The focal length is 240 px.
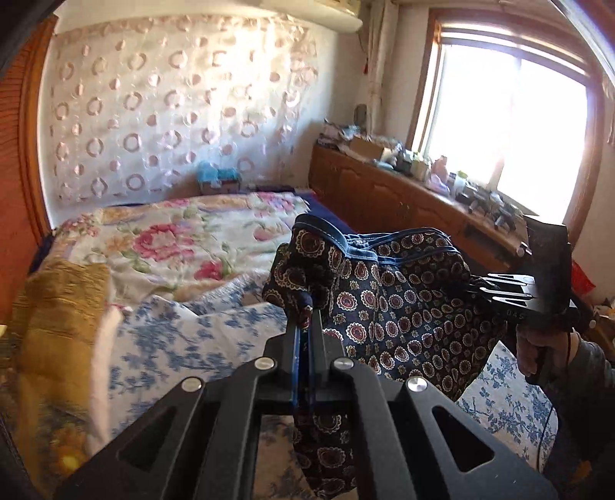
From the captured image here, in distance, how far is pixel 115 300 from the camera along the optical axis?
53.7 cm

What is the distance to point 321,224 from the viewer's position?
134 mm

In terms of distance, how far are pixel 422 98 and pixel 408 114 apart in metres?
0.196

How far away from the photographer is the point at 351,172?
1.730 metres

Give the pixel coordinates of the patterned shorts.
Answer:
(400, 307)

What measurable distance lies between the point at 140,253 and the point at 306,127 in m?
1.738

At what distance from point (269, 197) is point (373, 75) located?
1.485 meters

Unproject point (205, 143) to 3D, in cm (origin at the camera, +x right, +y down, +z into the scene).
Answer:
(-76.6, -87.0, 156.4)

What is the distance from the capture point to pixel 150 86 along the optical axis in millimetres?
1061

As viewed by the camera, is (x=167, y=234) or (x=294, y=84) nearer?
(x=167, y=234)

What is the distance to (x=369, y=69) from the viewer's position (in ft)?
5.089

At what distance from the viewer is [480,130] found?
117.6cm

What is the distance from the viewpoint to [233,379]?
67 millimetres

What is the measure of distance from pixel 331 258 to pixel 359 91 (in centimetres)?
238.7

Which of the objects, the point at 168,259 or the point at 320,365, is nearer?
the point at 320,365

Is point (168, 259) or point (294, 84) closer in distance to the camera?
point (168, 259)

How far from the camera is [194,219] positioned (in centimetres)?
100.0

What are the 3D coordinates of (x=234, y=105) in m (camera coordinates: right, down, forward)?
(-0.540, -1.152, 1.491)
